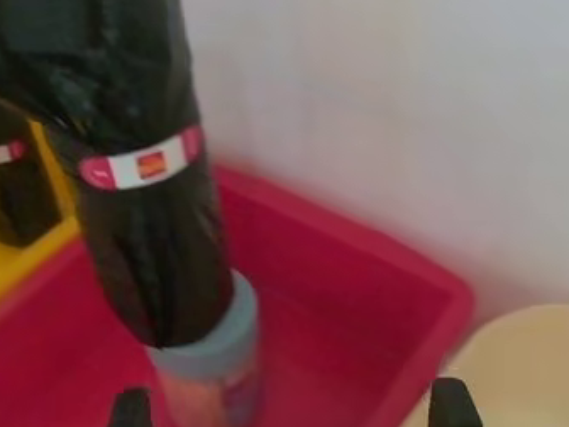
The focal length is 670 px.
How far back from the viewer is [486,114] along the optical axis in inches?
10.85

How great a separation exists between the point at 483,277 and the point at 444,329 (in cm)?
5.2

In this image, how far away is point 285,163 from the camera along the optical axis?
373 mm

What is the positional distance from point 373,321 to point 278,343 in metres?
0.052

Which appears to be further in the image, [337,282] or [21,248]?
[21,248]

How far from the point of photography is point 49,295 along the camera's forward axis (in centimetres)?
30.8

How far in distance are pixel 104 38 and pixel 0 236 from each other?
277 millimetres

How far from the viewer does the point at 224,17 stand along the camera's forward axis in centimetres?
34.2

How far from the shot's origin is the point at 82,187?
7.66 inches

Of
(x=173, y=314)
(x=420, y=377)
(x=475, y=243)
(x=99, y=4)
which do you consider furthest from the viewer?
(x=475, y=243)

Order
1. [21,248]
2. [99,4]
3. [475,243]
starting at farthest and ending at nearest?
1. [21,248]
2. [475,243]
3. [99,4]

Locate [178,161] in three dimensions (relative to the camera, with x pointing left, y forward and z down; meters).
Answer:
(0.031, 0.195, -0.015)

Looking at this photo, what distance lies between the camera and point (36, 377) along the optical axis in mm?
319

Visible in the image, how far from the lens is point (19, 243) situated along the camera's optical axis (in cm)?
39.5

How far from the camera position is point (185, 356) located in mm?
260

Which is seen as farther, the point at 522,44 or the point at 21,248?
the point at 21,248

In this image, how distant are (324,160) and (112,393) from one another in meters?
0.163

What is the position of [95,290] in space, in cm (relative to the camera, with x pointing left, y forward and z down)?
(9.7, 33.5, 4.0)

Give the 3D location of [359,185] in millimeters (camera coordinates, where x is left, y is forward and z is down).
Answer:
(-38, 345, -14)

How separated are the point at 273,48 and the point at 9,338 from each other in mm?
186

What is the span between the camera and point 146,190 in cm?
19.4

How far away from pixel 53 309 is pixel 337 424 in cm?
14.9
